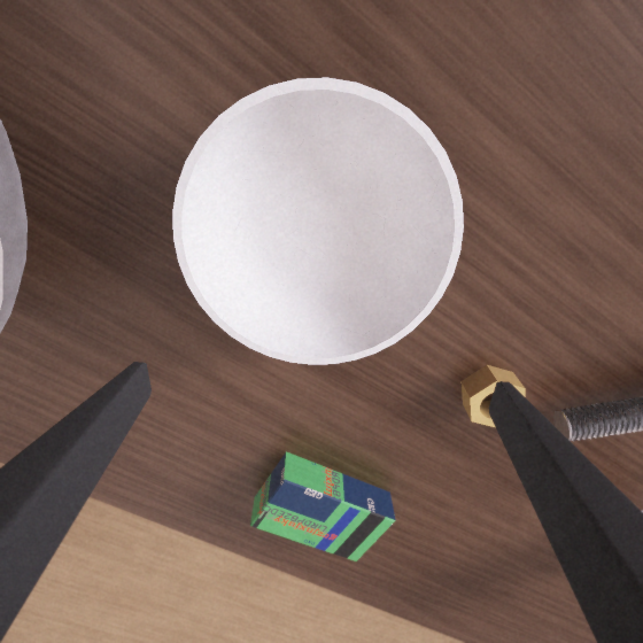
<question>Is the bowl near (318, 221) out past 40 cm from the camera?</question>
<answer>nope</answer>
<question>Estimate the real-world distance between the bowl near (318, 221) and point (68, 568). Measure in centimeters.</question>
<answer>~205 cm</answer>
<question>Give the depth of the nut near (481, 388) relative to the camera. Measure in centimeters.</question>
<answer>I'd say 19 cm.</answer>
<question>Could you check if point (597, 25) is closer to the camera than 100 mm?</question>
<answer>nope</answer>
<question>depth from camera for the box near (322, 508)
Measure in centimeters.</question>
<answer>Estimated at 22 cm.</answer>
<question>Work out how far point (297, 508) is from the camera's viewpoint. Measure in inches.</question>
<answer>About 9 in from the camera.</answer>
